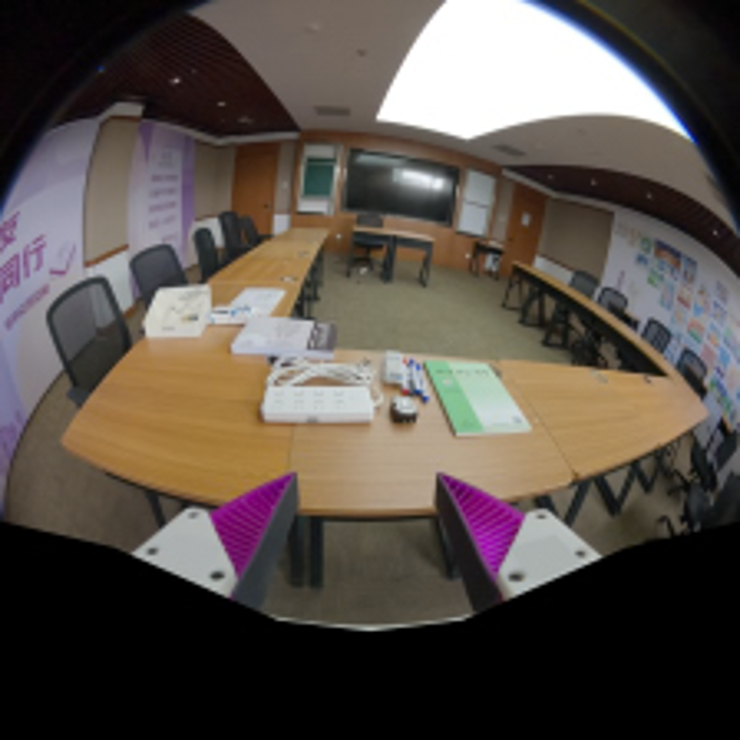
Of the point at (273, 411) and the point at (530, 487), the point at (273, 411) is higher.
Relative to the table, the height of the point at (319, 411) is 1.1 inches.
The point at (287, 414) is 0.9 inches above the table.
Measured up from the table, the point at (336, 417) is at 0.7 inches.
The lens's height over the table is 15.9 inches.
